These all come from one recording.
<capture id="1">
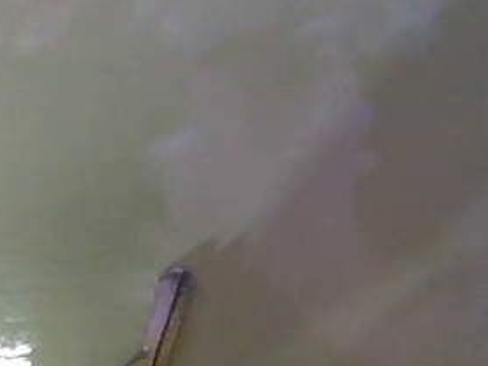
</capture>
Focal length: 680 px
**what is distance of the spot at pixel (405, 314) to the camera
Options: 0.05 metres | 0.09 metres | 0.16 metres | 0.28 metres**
0.09 metres

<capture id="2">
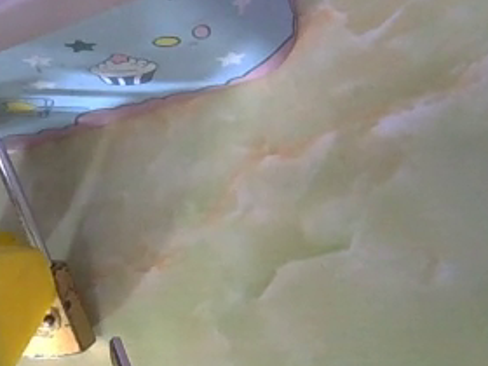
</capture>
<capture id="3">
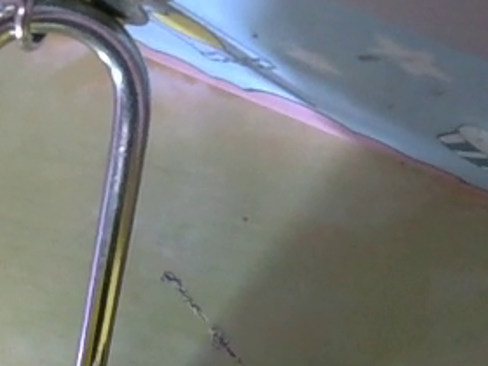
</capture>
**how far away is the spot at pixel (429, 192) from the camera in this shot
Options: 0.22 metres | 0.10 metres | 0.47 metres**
0.10 metres

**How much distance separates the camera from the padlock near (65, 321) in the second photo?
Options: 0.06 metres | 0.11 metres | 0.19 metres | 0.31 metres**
0.19 metres

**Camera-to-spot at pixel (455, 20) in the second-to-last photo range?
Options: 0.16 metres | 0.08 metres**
0.16 metres

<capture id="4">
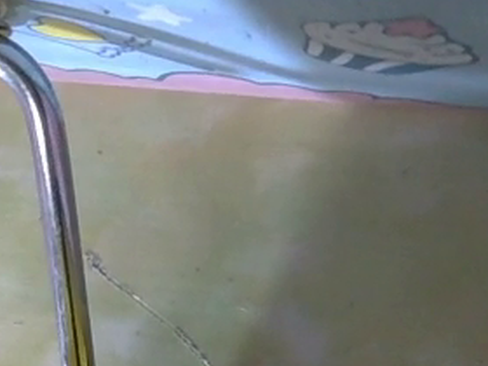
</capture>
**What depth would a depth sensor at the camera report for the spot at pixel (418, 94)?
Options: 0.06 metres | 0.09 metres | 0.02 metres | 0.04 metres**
0.09 metres

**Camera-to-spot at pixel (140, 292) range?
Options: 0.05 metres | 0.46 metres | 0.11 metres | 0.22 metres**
0.11 metres

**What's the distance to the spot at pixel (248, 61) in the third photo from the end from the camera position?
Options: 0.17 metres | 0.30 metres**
0.17 metres

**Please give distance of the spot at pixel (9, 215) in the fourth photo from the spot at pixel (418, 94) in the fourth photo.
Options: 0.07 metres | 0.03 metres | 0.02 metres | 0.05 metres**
0.07 metres

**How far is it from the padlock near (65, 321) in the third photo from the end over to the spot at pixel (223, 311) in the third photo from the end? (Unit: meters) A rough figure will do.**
0.05 metres

